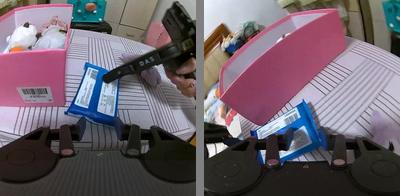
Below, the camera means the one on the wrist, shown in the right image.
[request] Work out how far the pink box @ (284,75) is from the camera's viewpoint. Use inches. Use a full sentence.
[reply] In camera coordinates, the pink box @ (284,75) has a depth of 7.4 in.
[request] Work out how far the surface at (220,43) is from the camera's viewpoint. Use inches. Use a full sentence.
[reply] In camera coordinates, the surface at (220,43) has a depth of 33.9 in.
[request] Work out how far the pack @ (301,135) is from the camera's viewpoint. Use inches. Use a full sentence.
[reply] In camera coordinates, the pack @ (301,135) has a depth of 5.9 in.
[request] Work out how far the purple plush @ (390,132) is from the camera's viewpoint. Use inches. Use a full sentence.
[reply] In camera coordinates, the purple plush @ (390,132) has a depth of 4.4 in.
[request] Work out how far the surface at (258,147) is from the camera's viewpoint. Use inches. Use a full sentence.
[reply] In camera coordinates, the surface at (258,147) has a depth of 3.6 in.
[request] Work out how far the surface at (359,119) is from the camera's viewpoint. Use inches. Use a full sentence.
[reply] In camera coordinates, the surface at (359,119) has a depth of 5.7 in.
